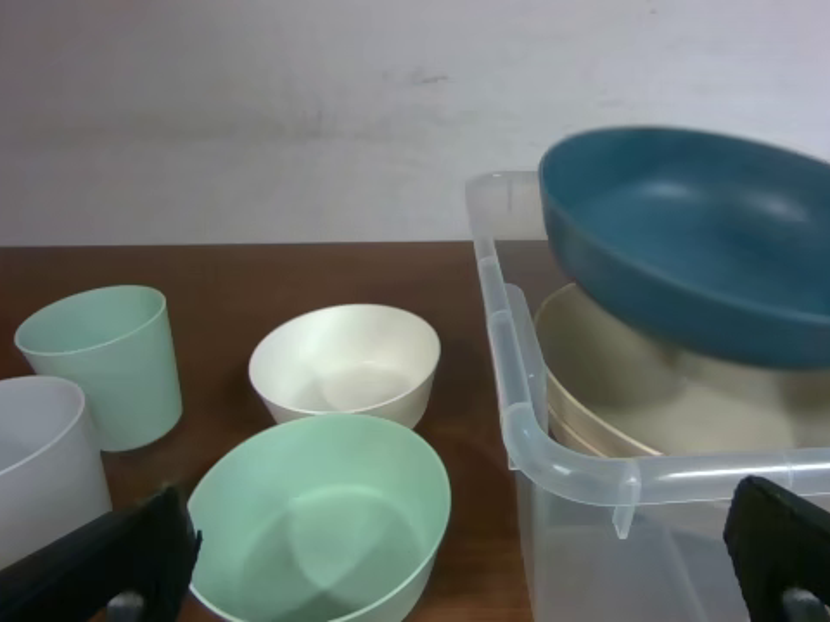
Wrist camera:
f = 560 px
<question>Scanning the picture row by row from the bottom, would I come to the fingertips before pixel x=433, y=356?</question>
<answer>Yes.</answer>
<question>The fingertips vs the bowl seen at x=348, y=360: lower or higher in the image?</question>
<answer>Lower.</answer>
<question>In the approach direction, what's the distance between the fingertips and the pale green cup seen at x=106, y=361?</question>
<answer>About 192 millimetres.</answer>
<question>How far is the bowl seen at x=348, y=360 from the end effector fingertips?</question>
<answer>Roughly 320 millimetres.</answer>
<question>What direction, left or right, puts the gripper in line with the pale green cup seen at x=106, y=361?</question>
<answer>Left!</answer>
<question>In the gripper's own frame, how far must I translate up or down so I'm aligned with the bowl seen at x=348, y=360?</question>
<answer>Down: 137 millimetres.</answer>
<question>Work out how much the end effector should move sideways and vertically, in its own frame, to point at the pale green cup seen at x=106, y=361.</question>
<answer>Left: 199 millimetres, down: 87 millimetres.</answer>
